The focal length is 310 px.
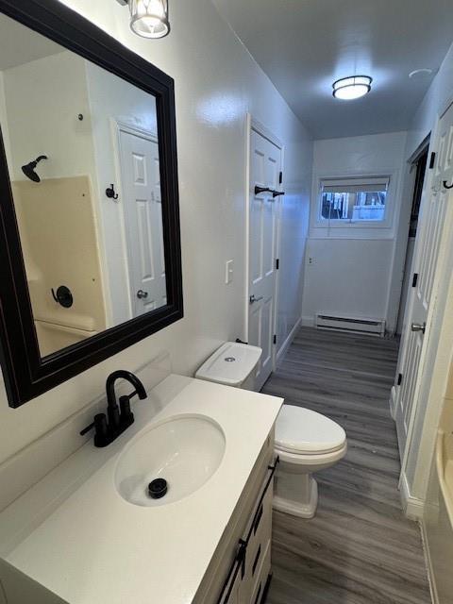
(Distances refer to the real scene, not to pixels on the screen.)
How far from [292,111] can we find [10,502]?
3.21m

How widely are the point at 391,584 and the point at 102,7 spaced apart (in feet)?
7.57

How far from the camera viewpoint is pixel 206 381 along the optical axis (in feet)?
4.25

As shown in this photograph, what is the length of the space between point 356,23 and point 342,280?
294cm

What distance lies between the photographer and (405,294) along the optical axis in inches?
144

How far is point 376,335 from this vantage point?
3.96m

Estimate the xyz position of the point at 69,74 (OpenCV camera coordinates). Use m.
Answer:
(-0.39, -0.57, 0.78)

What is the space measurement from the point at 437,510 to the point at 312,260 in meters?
3.22

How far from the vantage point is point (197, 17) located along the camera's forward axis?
1.29 metres

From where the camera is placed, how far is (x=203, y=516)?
699 mm

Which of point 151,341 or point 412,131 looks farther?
point 412,131

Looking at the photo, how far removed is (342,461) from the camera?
200cm

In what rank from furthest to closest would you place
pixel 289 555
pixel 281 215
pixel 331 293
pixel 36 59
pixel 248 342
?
pixel 331 293, pixel 281 215, pixel 248 342, pixel 289 555, pixel 36 59

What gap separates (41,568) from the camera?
0.60 meters

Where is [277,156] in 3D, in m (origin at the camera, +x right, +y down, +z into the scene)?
(0.41, -1.17, 2.50)

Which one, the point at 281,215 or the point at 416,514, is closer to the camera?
the point at 416,514

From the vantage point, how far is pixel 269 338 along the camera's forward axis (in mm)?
2812

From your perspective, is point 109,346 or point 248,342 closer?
point 109,346

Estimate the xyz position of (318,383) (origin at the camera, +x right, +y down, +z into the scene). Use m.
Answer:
(0.85, 0.75, 2.87)

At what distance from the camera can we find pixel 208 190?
1.48 meters

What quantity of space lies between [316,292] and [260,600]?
3.50 metres

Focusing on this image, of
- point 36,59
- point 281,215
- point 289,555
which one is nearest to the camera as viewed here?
point 36,59

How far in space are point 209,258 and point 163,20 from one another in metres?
0.91
